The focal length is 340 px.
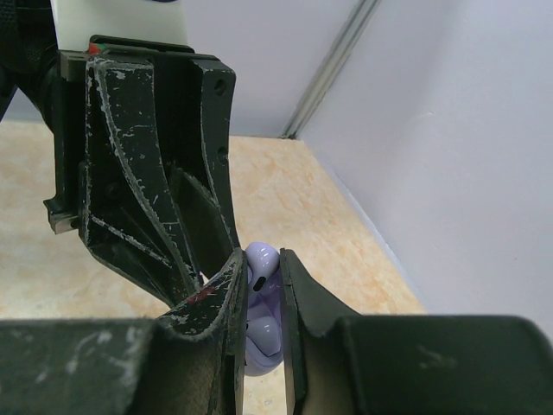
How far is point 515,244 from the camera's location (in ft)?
1.78

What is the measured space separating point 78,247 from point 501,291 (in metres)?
0.65

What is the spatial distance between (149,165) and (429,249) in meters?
0.64

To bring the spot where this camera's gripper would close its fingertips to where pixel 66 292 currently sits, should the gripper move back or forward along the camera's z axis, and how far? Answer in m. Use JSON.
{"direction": "forward", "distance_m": 0.236}

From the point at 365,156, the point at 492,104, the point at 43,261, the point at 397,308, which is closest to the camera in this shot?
the point at 43,261

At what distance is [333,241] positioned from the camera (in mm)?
668

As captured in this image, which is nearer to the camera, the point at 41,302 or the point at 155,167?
the point at 155,167

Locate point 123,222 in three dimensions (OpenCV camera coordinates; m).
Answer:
(-0.074, 0.006, 0.163)

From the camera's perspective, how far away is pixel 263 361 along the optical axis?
13.9 cm

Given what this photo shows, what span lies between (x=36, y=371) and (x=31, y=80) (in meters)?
0.21

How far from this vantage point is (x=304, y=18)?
68.5 centimetres

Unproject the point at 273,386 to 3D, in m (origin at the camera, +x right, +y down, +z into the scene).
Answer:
(-0.004, 0.221, 0.423)

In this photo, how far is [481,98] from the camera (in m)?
0.57

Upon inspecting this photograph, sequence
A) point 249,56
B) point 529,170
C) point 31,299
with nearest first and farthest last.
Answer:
1. point 31,299
2. point 529,170
3. point 249,56

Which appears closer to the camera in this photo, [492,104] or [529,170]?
[529,170]

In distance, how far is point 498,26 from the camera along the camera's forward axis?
0.54 m

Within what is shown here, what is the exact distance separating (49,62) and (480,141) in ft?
2.02

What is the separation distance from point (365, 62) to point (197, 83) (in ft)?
2.26

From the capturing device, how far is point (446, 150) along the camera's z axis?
620 millimetres

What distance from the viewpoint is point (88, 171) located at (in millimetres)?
145

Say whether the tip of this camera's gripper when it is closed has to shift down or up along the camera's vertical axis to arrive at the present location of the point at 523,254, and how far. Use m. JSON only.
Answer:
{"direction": "down", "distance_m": 0.051}

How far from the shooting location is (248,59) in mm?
700

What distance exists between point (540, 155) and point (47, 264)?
27.40 inches

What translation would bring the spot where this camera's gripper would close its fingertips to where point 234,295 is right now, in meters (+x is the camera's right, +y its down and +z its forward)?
(-0.008, 0.004, -0.053)

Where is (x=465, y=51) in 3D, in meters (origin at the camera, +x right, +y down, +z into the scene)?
(0.328, -0.276, 0.581)

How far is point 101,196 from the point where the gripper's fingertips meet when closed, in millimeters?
82

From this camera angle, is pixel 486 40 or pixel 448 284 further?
pixel 448 284
